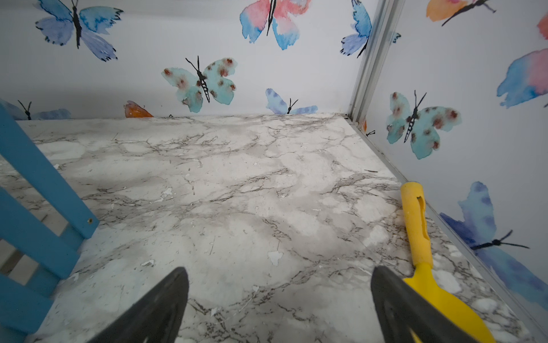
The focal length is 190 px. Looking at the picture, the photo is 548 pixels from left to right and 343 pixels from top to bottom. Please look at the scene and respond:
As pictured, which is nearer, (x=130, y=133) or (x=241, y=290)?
(x=241, y=290)

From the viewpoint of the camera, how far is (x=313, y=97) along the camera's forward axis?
1.555 feet

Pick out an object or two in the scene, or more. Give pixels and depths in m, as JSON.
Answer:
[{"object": "yellow scoop", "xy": [415, 225], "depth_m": 0.218}]

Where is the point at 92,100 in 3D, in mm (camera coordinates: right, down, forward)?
(-378, -134, 396)

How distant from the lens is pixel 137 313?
67 millimetres

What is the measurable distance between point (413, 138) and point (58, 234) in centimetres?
52.2

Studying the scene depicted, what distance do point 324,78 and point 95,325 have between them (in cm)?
50.6

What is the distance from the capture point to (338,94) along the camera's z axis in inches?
18.87

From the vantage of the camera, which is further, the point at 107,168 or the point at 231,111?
the point at 231,111

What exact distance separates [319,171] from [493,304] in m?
0.218

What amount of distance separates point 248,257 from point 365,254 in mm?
127

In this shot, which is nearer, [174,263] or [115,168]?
[174,263]

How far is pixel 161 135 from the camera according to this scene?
13.95 inches

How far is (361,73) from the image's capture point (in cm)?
45.2

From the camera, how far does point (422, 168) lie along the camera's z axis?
34.3cm

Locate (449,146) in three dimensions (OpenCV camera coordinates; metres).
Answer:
(0.272, -0.034, 0.300)

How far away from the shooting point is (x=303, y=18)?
378mm

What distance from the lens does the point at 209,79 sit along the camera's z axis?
0.413 m
